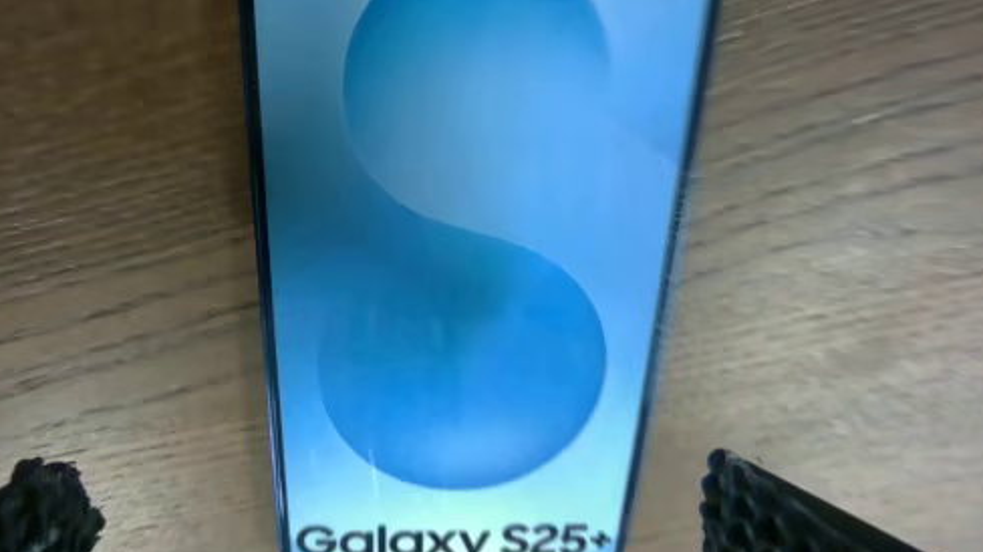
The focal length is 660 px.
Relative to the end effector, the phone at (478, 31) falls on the right.
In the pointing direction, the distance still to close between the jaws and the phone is 0.04 metres.
